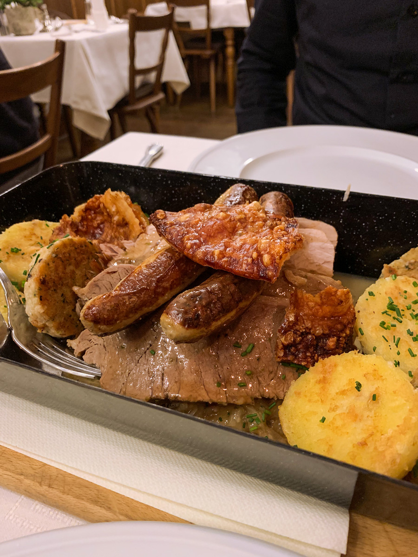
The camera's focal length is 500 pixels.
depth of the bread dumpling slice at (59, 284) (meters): 0.31
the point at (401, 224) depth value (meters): 0.34
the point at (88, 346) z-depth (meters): 0.31
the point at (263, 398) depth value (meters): 0.29
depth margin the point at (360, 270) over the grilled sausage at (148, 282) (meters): 0.09
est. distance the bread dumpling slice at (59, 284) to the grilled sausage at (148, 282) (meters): 0.07
